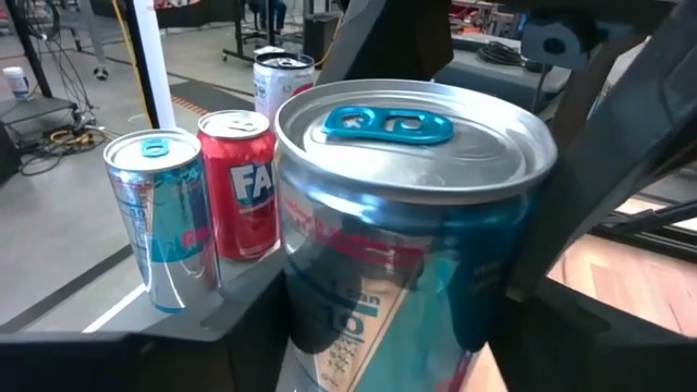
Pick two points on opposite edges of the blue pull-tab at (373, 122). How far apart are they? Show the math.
True size: about 2.6 cm
Opposite edges: (326, 118), (453, 131)
Size in pixels = sqrt((453 - 326)^2 + (131 - 118)^2) = 128 px
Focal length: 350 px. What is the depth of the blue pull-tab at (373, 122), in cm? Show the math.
Depth = focal length * true size / size in pixels = 350 * 2.6 / 128 = 7.1 cm
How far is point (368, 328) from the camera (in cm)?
7.1
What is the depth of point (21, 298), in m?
1.36
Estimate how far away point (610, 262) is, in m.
0.54
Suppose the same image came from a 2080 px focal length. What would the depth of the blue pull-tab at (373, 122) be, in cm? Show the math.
Depth = focal length * true size / size in pixels = 2080 * 2.6 / 128 = 42.2 cm
